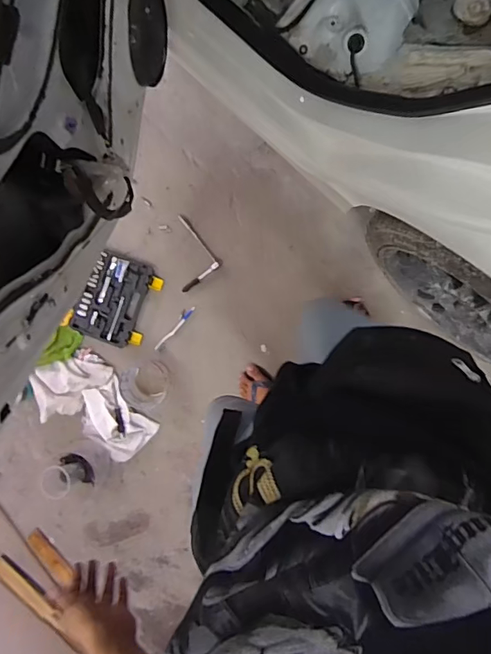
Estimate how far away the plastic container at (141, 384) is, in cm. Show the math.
Edge pixels: (148, 359), (148, 409)
Physical size: about 15.3 cm
Size in the image = 409 - 359 = 50 px
Focal length: about 470 px
Distance = focal length * physical size / size in the image = 470 * 15.3 / 50 = 143.8 cm
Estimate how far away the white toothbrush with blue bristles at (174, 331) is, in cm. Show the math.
Edge pixels: (192, 307), (157, 350)
Physical size: about 17.6 cm
Size in the image = sqrt((192 - 157)^2 + (350 - 307)^2) = 55 px
Distance = focal length * physical size / size in the image = 470 * 17.6 / 55 = 150.4 cm
